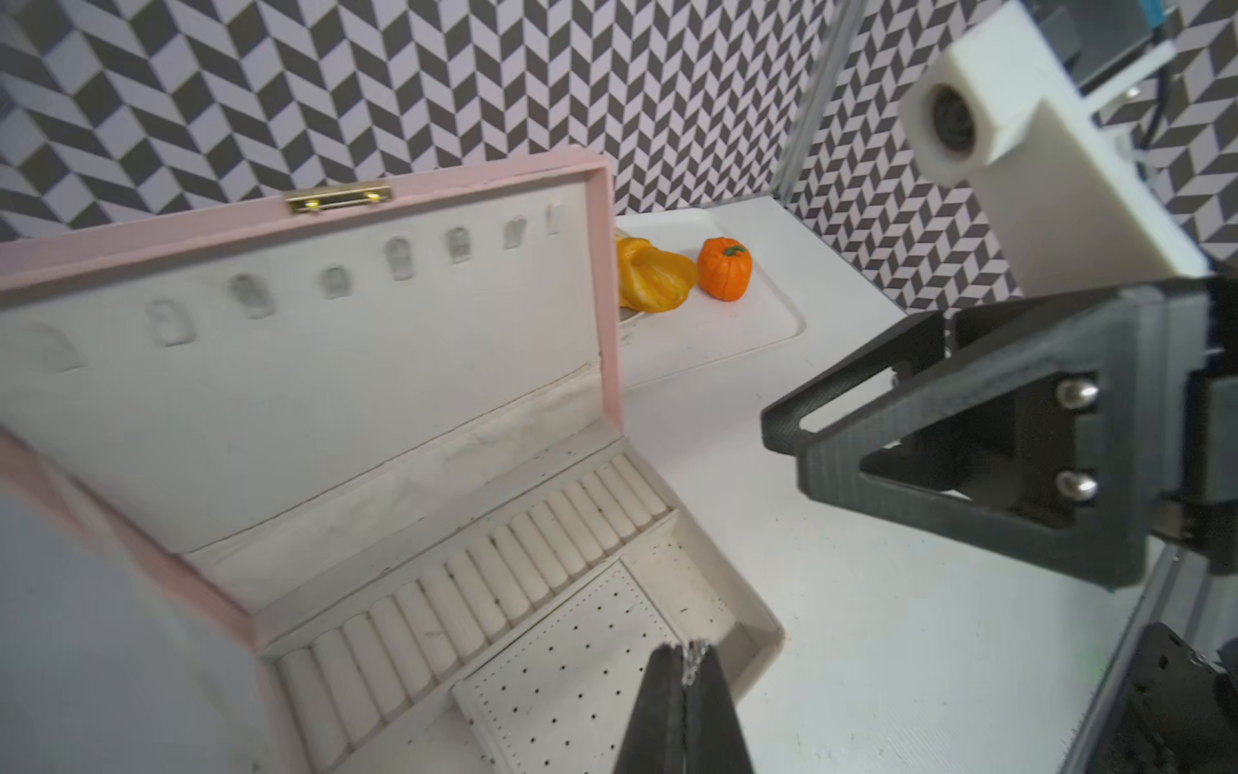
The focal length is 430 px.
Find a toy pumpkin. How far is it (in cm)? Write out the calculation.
Location: (724, 264)
Endpoints: (716, 297), (732, 238)
Apparent span = sqrt((732 - 716)**2 + (297 - 238)**2) = 61 px
True span ~ 7.4 cm
Distance = focal length * true span / apparent span = 430 * 7.4 / 61 = 52.2 cm
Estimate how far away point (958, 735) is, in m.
0.33
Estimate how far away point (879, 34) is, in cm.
60.4
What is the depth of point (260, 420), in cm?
19.1
